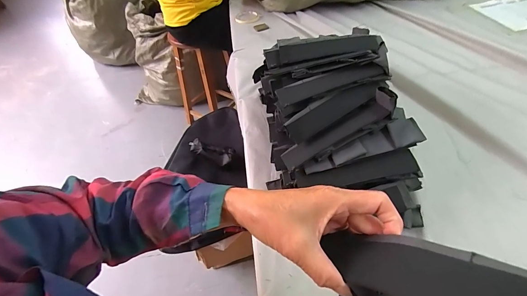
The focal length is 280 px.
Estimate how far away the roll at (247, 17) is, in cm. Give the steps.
Edge pixels: (234, 19), (260, 15)
True span: about 10.1 cm
Apparent span = sqrt((260 - 234)^2 + (19 - 15)^2) = 26 px
Distance from the camera = focal length * true span / apparent span = 280 * 10.1 / 26 = 108.8 cm
